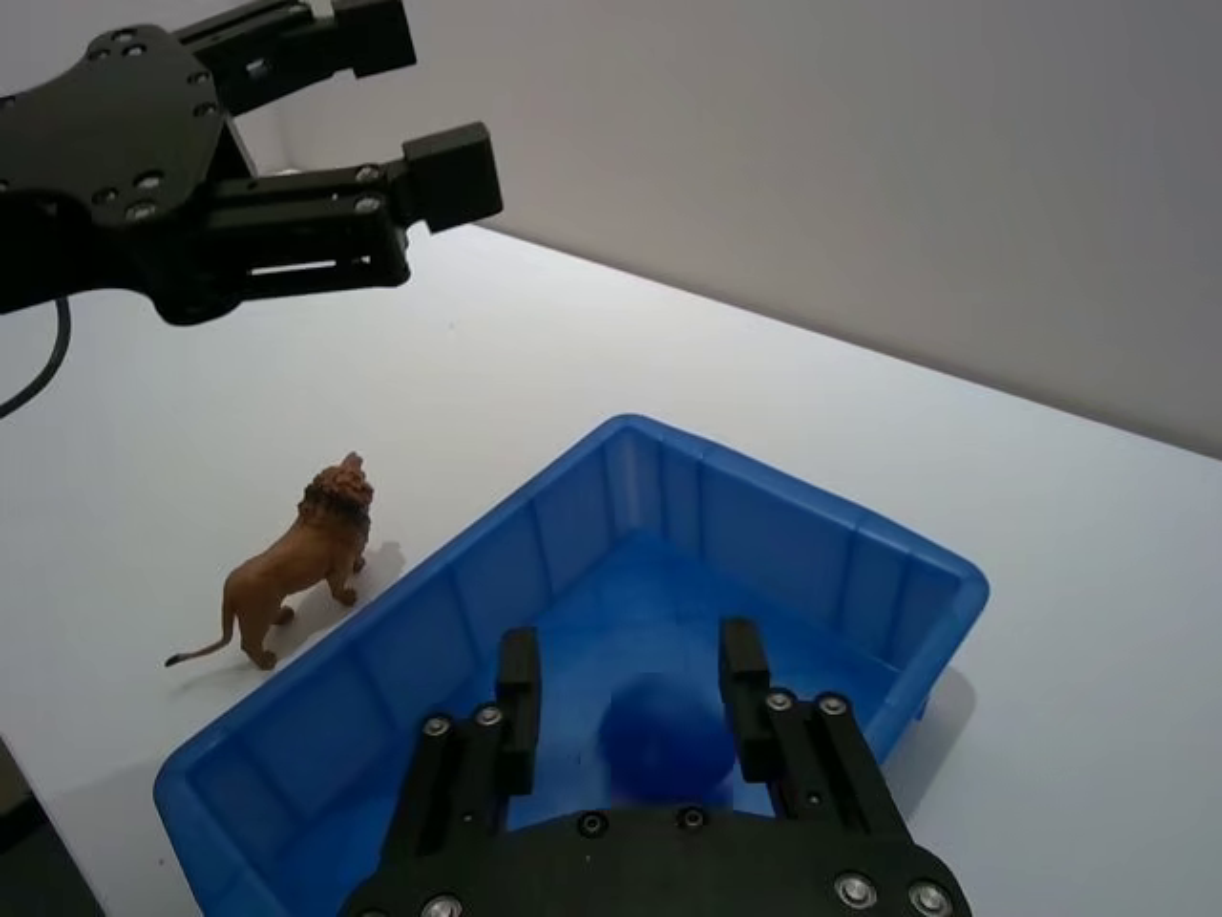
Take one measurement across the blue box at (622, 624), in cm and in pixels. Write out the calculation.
Real span ≈ 26.9 cm
Opposite edges: (175, 751), (925, 539)
Span in pixels = √((925 - 175)² + (751 - 539)²) = 779 px
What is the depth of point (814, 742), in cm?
14.0
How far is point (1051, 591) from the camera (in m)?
0.35
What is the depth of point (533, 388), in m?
0.50
